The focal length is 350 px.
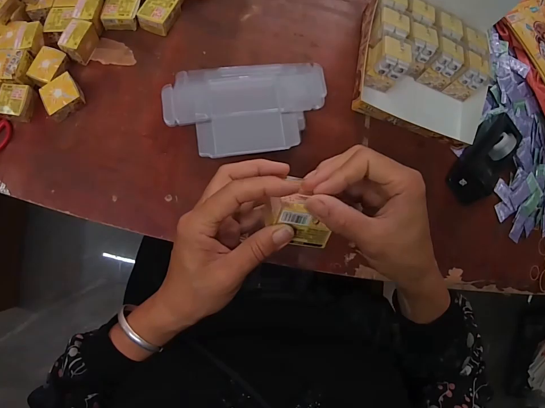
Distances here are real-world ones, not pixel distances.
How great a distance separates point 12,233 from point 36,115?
789mm

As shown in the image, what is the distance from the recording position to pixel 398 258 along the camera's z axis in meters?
0.258

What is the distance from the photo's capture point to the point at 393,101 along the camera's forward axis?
483 mm

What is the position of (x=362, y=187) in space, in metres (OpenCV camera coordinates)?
(0.082, -0.014, 0.309)

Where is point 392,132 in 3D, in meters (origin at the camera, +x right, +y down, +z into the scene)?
(0.181, -0.104, 0.493)

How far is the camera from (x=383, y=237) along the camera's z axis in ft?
0.830

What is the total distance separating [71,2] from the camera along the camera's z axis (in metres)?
0.383

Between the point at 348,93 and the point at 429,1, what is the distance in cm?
20.8

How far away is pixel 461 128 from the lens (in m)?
0.493

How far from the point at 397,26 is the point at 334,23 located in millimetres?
116

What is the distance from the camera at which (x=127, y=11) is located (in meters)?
0.399

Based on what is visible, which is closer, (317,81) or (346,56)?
(317,81)

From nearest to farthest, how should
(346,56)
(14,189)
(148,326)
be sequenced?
1. (148,326)
2. (14,189)
3. (346,56)

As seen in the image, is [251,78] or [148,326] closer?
[148,326]

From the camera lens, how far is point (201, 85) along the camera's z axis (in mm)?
409

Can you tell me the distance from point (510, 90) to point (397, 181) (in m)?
0.452

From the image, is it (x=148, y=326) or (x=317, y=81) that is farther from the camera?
(x=317, y=81)

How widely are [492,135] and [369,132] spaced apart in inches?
8.25

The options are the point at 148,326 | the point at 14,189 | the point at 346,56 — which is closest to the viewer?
the point at 148,326

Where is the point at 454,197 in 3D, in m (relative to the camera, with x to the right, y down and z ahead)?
(0.285, -0.005, 0.491)

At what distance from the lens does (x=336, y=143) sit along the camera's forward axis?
466mm

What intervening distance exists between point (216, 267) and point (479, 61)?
48.4 cm

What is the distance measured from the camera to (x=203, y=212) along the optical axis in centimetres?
25.2
